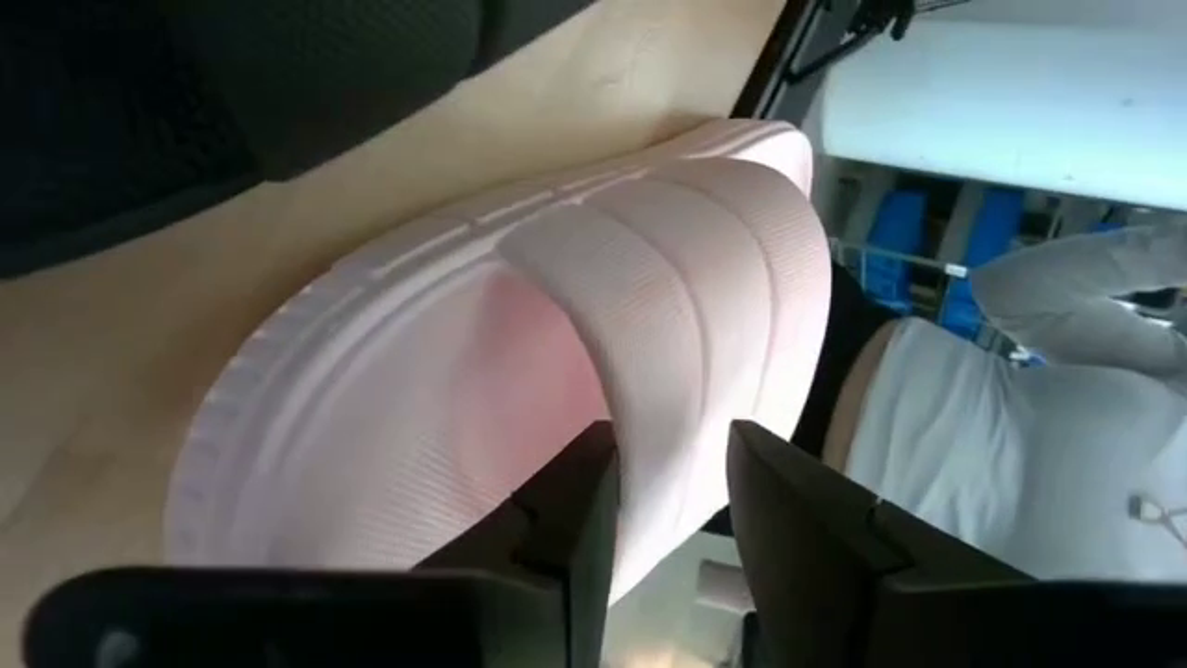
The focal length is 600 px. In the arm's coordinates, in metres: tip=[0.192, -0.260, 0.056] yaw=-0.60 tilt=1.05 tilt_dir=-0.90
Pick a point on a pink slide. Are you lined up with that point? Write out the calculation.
Pink slide: pixel (603, 294)
Going straight down, the gripper lands at: (654, 444)
Offset right in the image ≈ 0.002 m
Offset up in the image ≈ 0.028 m
Image right, in the arm's axes = (cos(yaw), sin(yaw)) = (cos(-0.60), sin(-0.60)) = (0.825, -0.565)
Image up, in the arm's axes = (-sin(yaw), cos(yaw)) = (0.565, 0.825)
Move = offset right × image right + offset up × image up = 0.002 × (0.825, -0.565) + 0.028 × (0.565, 0.825) = (0.017, 0.022) m
Target = tip + move = (0.192, -0.260) + (0.017, 0.022) = (0.209, -0.238) m
Length of the move = √(0.017² + 0.022²) = 0.028 m
Lined up (within 0.02 m)? 0.028 ≥ 0.02, so no
